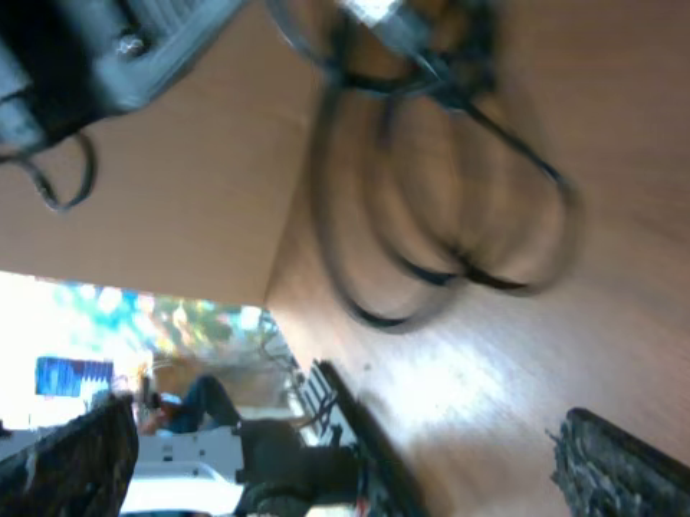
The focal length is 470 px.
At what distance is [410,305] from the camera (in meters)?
0.529

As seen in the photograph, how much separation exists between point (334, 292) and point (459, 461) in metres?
0.339

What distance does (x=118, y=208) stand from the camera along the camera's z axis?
83.7cm

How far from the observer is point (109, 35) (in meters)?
0.160

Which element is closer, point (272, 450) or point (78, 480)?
point (78, 480)

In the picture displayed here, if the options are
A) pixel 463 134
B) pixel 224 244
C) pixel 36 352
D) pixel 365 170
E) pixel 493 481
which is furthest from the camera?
pixel 36 352

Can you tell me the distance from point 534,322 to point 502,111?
0.689ft

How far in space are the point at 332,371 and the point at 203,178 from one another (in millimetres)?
451

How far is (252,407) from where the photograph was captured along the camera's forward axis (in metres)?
2.825

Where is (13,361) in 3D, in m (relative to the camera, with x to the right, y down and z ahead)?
(-1.658, 0.515, 2.342)

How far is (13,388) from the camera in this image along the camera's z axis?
236.9 centimetres

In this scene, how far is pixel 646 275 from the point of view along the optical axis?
300 mm

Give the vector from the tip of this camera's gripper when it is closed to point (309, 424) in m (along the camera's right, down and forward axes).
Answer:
(-0.050, 0.194, 0.548)

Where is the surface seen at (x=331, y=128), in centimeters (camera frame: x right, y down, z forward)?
(-2.4, -23.3, 83.8)

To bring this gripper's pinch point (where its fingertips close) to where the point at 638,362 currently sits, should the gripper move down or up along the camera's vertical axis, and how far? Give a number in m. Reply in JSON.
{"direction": "down", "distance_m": 0.032}

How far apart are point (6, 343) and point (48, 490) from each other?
9.170 feet

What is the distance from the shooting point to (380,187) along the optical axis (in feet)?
2.102

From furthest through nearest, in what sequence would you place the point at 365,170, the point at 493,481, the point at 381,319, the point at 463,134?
the point at 365,170, the point at 381,319, the point at 463,134, the point at 493,481

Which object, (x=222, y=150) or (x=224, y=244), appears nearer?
(x=222, y=150)

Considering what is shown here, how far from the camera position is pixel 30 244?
0.799 m

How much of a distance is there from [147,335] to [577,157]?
2592mm

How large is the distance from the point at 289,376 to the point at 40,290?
141.4cm

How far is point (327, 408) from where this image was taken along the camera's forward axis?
608mm

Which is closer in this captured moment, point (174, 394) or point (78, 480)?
point (78, 480)

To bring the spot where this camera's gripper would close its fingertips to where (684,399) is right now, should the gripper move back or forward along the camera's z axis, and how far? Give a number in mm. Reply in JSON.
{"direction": "forward", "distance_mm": 172}

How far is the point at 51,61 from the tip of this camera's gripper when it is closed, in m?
0.162

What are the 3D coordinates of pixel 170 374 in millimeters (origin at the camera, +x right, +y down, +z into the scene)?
(-931, 618, 2499)
